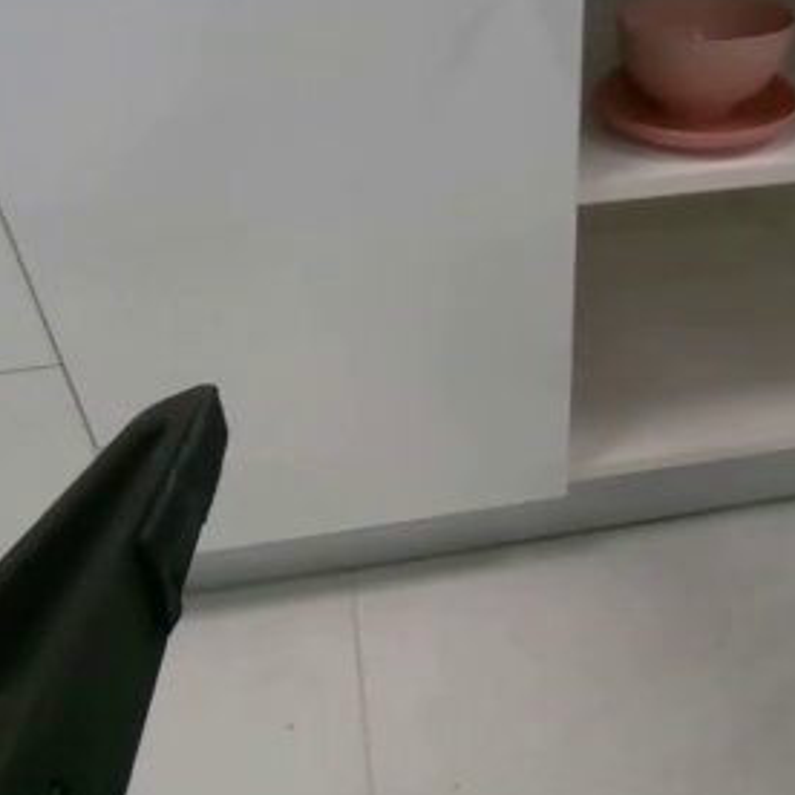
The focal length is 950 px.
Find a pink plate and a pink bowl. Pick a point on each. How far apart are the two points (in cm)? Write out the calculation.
Pink plate: at (758, 122), depth ≈ 74.4 cm
Pink bowl: at (707, 64), depth ≈ 72.4 cm
Gap across the image ≈ 5.8 cm
Depth gap = 74.4 - 72.4 = 2.0 cm
Straight-line distance = √(gap across the image² + depth gap²) = √(5.8² + 2.0²) = 6.1 cm
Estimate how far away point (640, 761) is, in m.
0.801
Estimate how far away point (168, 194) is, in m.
0.620
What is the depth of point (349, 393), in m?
0.741
